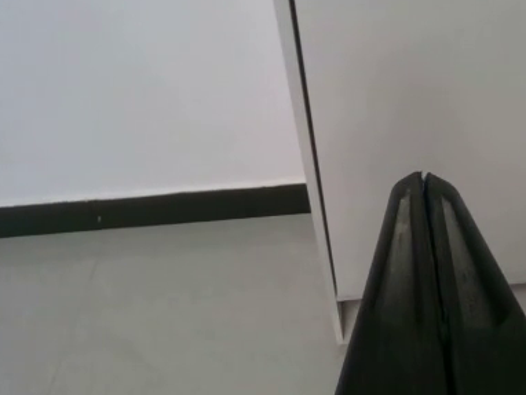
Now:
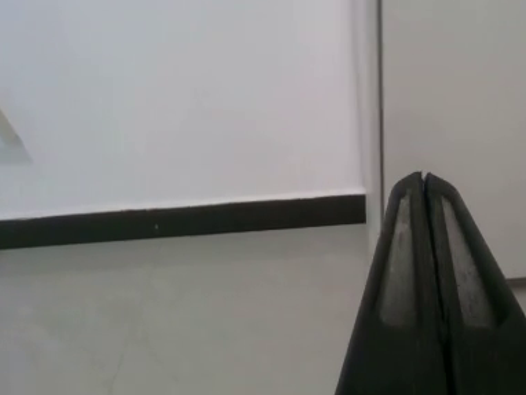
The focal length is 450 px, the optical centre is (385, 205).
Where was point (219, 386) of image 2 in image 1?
out of view
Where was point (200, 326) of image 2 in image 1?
[143, 331]
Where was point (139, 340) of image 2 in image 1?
[76, 347]
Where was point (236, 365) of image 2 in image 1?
[180, 375]
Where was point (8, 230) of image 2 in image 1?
out of view
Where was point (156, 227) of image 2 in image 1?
[96, 219]
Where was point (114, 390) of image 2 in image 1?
out of view
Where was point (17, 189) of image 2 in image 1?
out of view
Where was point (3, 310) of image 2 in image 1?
out of view
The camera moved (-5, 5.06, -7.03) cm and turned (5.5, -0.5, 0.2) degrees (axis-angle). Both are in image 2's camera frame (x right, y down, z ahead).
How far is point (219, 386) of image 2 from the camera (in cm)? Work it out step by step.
Match in image 1: out of view, so can't triangulate
Depth by eye: about 60.4 cm
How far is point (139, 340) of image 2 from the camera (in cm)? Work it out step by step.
Match in image 1: (76, 347)
Lens distortion: small
Without the rotation = (76, 347) rotated by (-5.5, 0.5, -0.2) degrees = (71, 396)
Shift in x = 71 - 139 = -68 px
Pixels from centre = 71 - 385 = -314 px
Depth = (focal length * move right - pixels from centre * move ahead) / shift = (450 * (-5) - (-314) * (-7.03)) / (-68) = (-2250 - 2207.42) / (-68) = -4457.42 / (-68) = 65.6 cm
